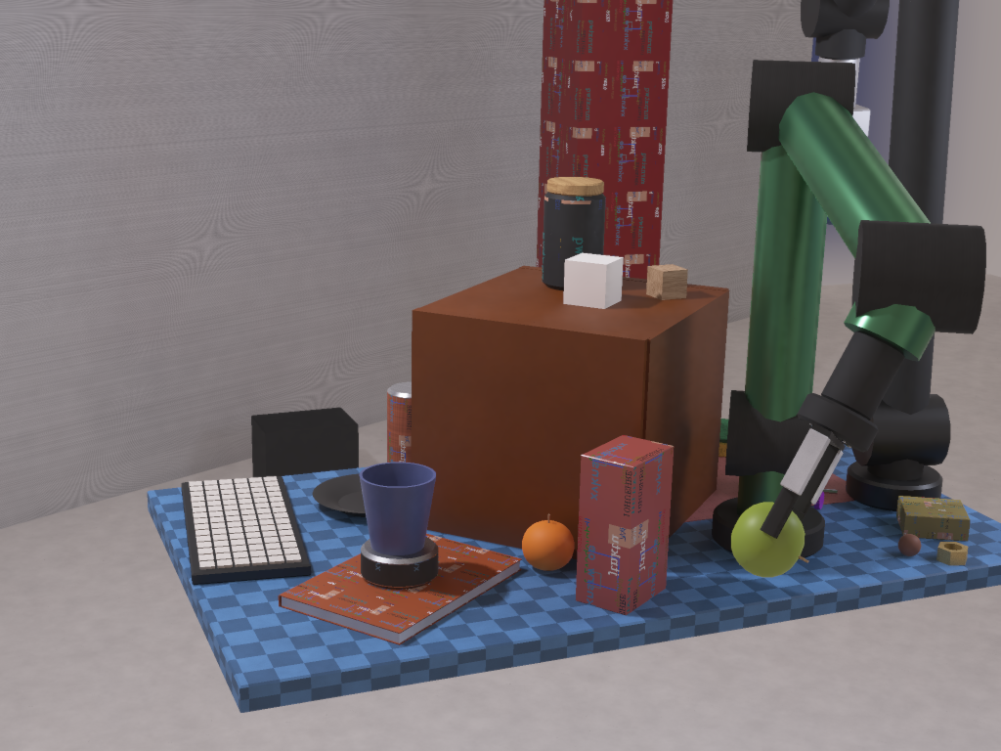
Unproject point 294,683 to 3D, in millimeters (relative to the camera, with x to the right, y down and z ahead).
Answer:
(-197, 294, 1362)

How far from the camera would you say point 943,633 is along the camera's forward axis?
343.3 cm

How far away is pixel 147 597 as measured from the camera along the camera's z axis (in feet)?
11.578

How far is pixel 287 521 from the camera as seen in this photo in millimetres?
1704

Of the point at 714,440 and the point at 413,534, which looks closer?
the point at 413,534

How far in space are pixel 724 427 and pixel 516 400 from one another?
0.528 metres

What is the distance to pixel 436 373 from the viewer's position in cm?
167.4

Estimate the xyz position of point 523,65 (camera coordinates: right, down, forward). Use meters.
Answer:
(0.083, -1.124, 5.164)

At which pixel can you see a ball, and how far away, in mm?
[909, 545], 1672 mm

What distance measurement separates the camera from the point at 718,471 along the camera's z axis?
1.961m

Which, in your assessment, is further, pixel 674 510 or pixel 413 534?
pixel 674 510

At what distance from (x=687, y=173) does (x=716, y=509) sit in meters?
4.492

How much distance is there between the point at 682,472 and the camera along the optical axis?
1738 mm

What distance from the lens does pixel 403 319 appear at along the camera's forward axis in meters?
4.959

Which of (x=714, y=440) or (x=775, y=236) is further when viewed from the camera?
(x=714, y=440)

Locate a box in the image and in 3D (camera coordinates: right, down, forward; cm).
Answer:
(933, 518), at (52.6, 17.4, 173.3)

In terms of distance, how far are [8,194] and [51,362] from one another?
1.594 feet

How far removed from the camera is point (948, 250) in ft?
4.261

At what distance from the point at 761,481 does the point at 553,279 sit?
363 millimetres
